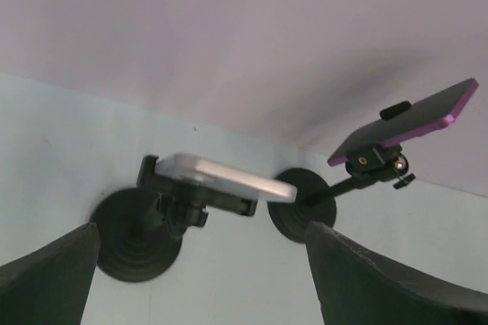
> If this photo were flipped horizontally, which side of the purple phone at pixel (433, 113) would the silver phone at pixel (185, 167) appear on, right or left?
Options: right | left
right
> Which way would a fan aimed from the silver phone at pixel (185, 167) at the purple phone at pixel (433, 113) push the air, left or right as seen by the camera?
Options: left | right
right
> If you set aside whichever of the purple phone at pixel (433, 113) and the silver phone at pixel (185, 167) is farther from the camera, is the purple phone at pixel (433, 113) what remains?
Options: yes | no
no
> If the purple phone at pixel (433, 113) is ranked as less distant from the camera than the silver phone at pixel (185, 167), is that ranking wrong or correct?
Options: correct | wrong
wrong
